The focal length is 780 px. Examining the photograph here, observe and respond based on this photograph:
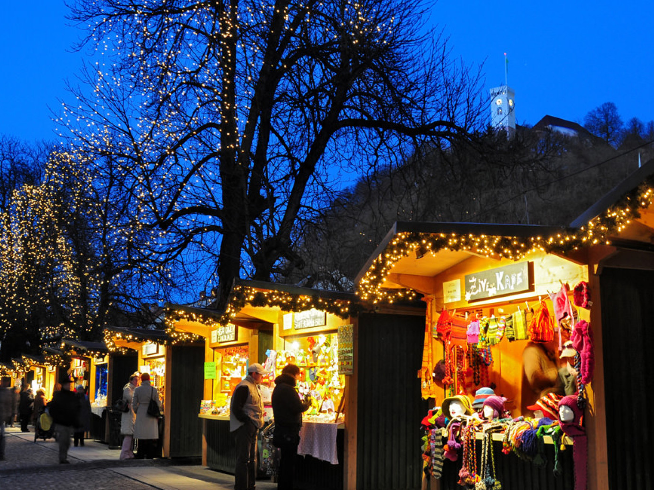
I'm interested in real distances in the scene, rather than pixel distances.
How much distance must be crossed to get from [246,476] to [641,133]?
52453mm

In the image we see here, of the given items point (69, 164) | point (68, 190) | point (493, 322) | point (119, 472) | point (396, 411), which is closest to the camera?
point (493, 322)

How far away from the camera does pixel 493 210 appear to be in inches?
1055

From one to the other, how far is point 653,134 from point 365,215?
93.1ft

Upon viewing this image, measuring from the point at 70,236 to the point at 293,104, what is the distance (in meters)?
11.6

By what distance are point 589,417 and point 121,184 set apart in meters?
9.79

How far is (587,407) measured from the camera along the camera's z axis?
6.78 metres

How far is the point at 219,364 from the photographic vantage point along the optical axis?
14.4 metres

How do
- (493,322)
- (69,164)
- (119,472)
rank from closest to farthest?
1. (493,322)
2. (119,472)
3. (69,164)

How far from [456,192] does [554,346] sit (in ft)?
23.8

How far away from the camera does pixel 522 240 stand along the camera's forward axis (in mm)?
7192

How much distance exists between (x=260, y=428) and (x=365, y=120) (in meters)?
7.02

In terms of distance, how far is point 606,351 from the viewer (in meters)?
6.90

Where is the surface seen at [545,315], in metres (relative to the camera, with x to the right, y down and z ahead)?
(2.19, 0.70, 7.69)

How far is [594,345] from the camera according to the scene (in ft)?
22.5

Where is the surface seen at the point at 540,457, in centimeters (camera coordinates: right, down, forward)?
(196, 195, 708)

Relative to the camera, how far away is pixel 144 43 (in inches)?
562

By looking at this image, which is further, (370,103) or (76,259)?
(76,259)

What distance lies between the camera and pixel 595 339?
687 cm

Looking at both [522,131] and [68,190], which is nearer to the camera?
[522,131]

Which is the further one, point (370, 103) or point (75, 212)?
point (75, 212)

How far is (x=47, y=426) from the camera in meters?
20.5

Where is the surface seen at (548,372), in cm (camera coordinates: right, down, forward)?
(226, 131, 786)
